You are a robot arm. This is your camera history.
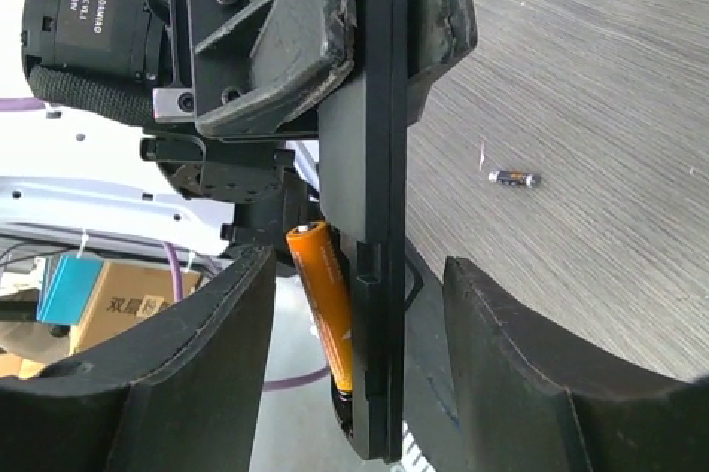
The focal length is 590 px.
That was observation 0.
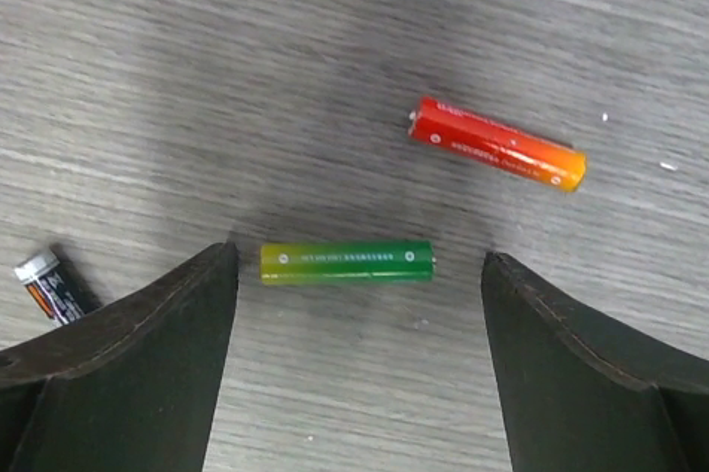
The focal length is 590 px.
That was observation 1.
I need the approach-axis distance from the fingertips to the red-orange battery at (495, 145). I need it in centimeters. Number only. 1.4
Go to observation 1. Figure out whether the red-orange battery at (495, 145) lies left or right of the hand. right
